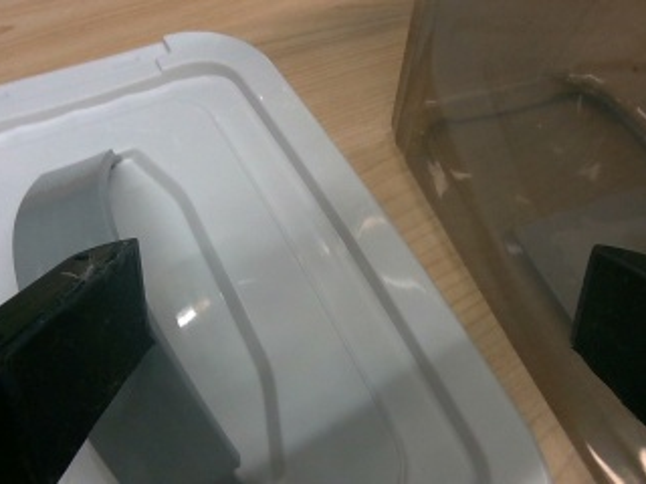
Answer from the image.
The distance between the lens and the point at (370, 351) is 14.6 centimeters.
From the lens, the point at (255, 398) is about 13.5 centimeters away.
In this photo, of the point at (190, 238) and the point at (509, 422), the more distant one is the point at (190, 238).
